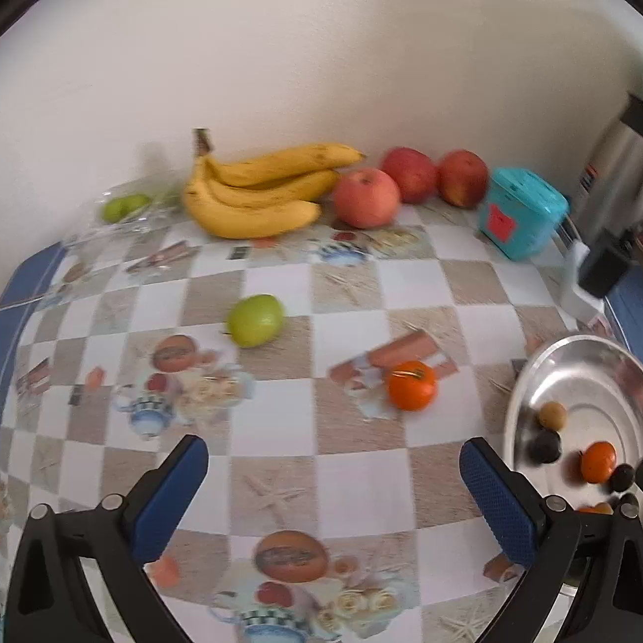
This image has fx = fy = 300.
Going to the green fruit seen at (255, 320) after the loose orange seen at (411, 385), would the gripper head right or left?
Left
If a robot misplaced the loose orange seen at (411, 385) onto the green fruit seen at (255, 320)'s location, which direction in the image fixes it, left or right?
Right
